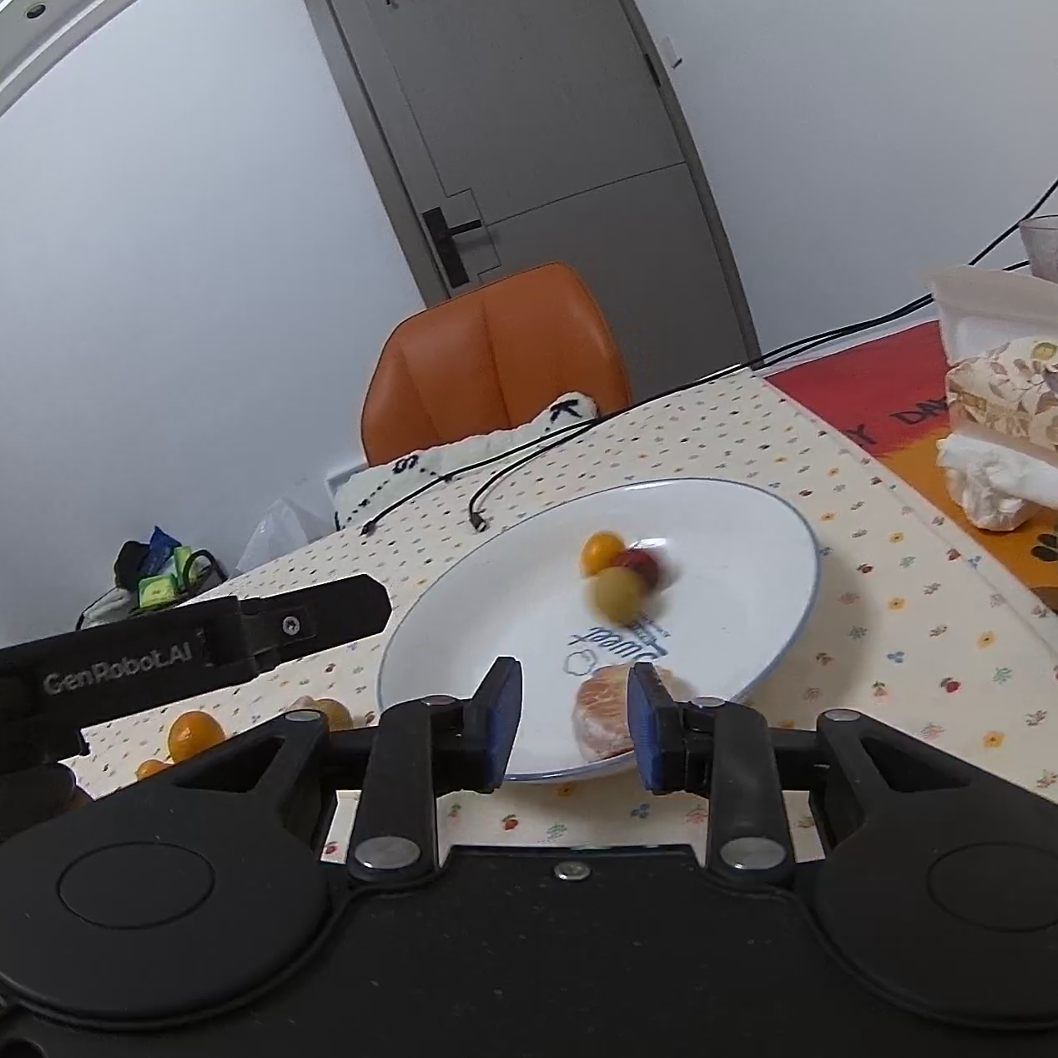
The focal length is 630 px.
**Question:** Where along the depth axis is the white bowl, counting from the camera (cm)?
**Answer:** Approximately 27.7 centimeters.

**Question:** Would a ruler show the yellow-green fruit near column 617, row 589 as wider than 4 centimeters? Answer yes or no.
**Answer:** No.

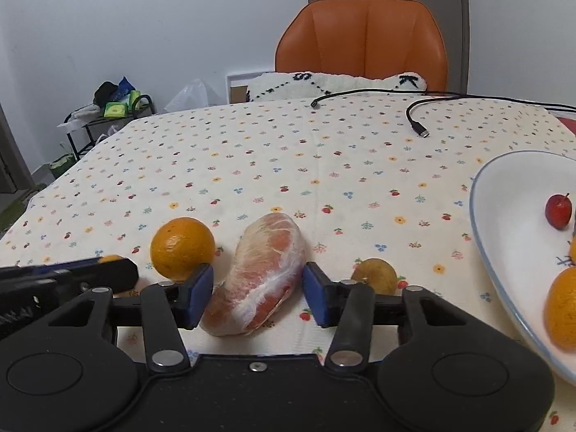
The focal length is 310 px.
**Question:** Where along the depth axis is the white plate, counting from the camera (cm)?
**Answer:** Approximately 15.6 centimeters.

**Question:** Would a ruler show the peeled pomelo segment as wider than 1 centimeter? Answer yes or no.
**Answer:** Yes.

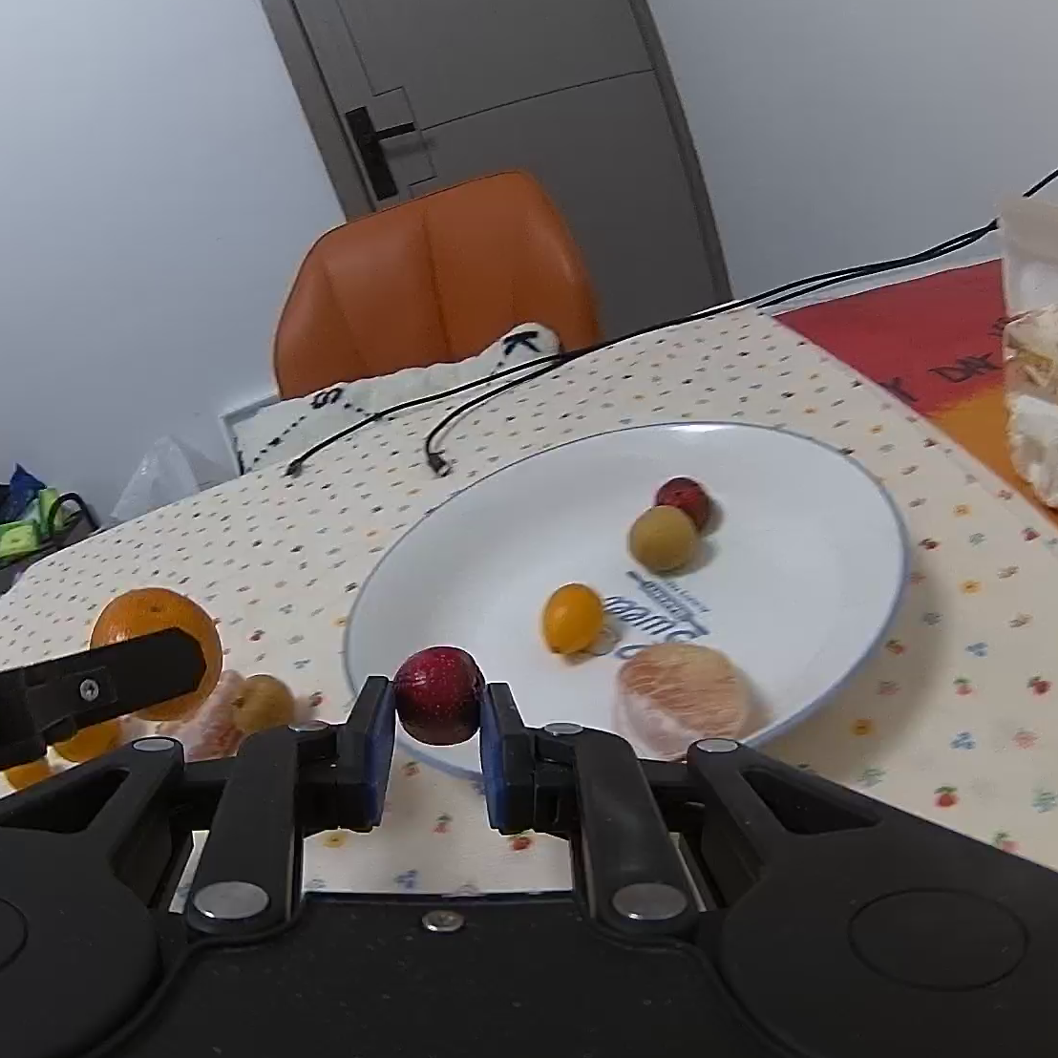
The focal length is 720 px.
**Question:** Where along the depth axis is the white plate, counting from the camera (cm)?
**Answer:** Approximately 24.0 centimeters.

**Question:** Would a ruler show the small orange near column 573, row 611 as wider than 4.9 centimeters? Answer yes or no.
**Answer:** No.

